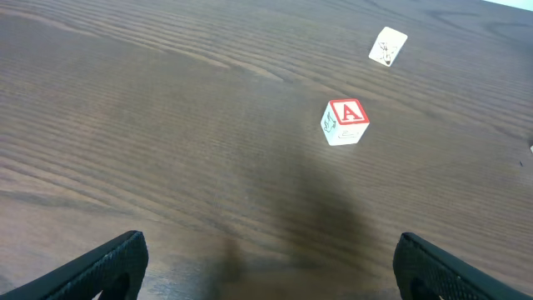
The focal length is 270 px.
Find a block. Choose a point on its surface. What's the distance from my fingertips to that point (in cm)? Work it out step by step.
Where the fingertips would meet: at (265, 246), depth ≈ 9.5 cm
Block: at (345, 122), depth ≈ 23.2 cm
Forward = object depth - fingertip depth = 23.2 - 9.5 = 13.7 cm
Right of the fingertips ≈ 6.7 cm
Down from the fingertips ≈ -5.8 cm
Total distance = √(forward² + right² + down²) = √(13.7² + 6.7² + (-5.8)²) = 16.3 cm
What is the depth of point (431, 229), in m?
0.22
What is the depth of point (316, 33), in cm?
35.7
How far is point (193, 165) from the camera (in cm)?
22.5
